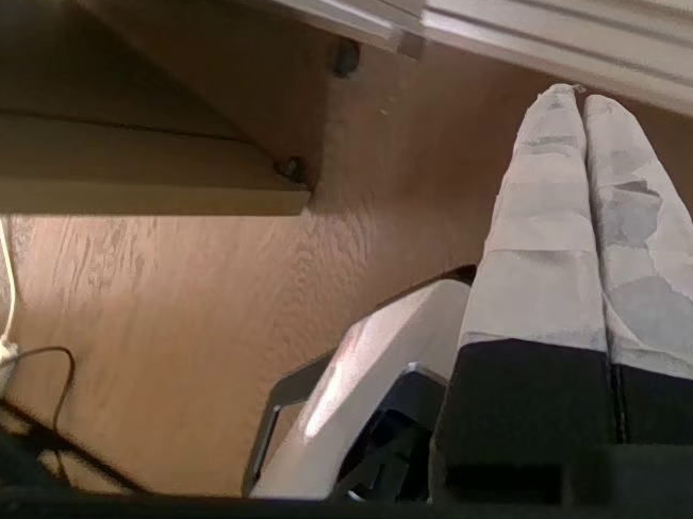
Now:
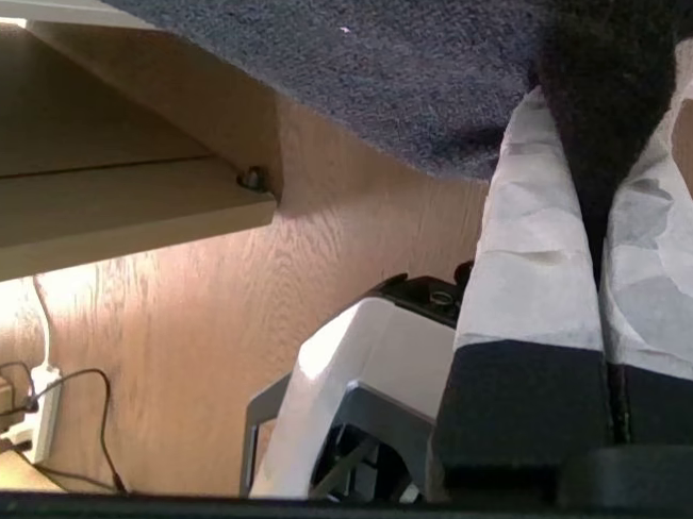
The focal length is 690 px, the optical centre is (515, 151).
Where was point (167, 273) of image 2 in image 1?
[169, 256]
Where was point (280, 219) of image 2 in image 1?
[309, 213]
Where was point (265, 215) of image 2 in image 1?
[294, 205]
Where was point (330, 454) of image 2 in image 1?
[363, 444]
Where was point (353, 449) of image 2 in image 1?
[390, 440]
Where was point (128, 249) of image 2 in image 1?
[171, 211]
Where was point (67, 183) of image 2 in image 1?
[117, 137]
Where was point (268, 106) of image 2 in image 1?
[319, 98]
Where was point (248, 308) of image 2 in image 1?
[253, 301]
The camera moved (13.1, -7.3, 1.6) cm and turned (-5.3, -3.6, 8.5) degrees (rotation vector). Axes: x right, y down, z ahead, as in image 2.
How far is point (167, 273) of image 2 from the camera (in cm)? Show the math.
Match in image 1: (169, 256)
Lens distortion: small
With the camera's turn undone = (169, 256) rotated by (5.3, 3.6, -8.5) degrees = (239, 234)
Parallax in x = 239 - 167 = 72 px
Pixels from centre = 239 - 515 = -276 px
Depth = (focal length * move right - pixels from centre * move ahead) / parallax = (690 * 13.1 - (-276) * 1.6) / 72 = (9039 - (-441.6)) / 72 = 9480.6 / 72 = 131.7 cm
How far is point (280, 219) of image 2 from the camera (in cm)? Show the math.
Match in image 1: (309, 213)
Lens distortion: small
With the camera's turn undone = (309, 213) rotated by (5.3, 3.6, -8.5) degrees = (363, 175)
Parallax in x = 363 - 280 = 83 px
Pixels from centre = 363 - 515 = -152 px
Depth = (focal length * move right - pixels from centre * move ahead) / parallax = (690 * 13.1 - (-152) * 1.6) / 83 = (9039 - (-243.2)) / 83 = 9282.2 / 83 = 111.8 cm
